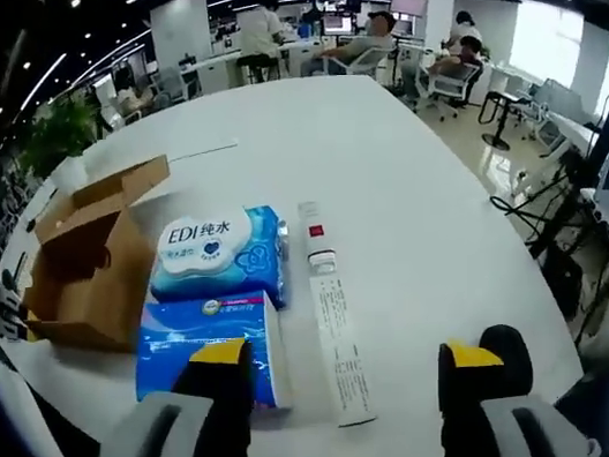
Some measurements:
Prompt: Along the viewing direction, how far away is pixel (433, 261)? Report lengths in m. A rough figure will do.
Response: 0.25

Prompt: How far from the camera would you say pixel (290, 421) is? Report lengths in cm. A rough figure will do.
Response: 16

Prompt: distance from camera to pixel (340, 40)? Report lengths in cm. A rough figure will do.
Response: 251

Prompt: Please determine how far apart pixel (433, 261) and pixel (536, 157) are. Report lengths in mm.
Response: 3172

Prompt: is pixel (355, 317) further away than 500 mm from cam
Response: No

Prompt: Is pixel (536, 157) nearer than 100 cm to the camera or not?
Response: No

